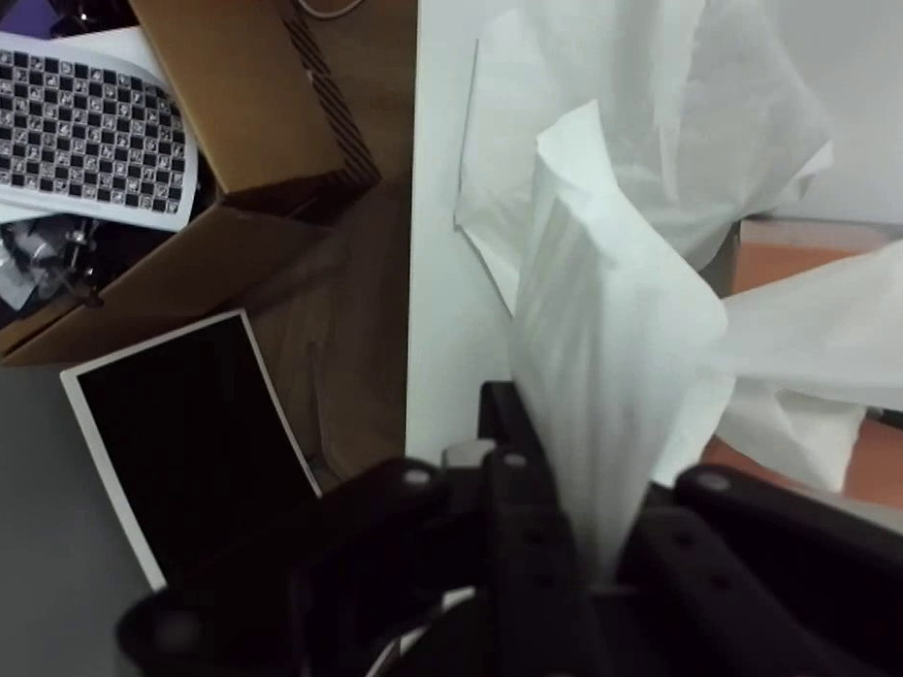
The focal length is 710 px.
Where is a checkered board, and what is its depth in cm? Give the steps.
Position in the image: (89, 151)
Opposite edges: (67, 210), (93, 54)
Apparent span = √((93 − 67)² + (210 − 54)²) = 158 px
Physical span ≈ 20.9 cm
Distance = focal length × physical span / apparent span = 710 × 20.9 / 158 = 93.9 cm
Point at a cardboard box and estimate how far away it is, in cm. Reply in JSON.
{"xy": [257, 98], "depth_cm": 98.8}
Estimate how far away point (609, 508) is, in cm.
11.0
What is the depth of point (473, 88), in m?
0.483
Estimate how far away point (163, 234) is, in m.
1.001
